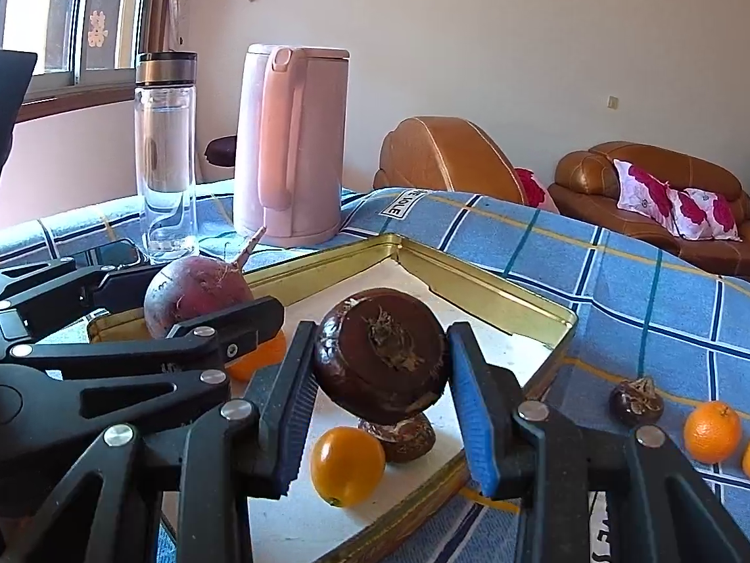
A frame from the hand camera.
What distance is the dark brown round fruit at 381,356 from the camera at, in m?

0.102 m

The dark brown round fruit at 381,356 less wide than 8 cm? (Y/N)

Y

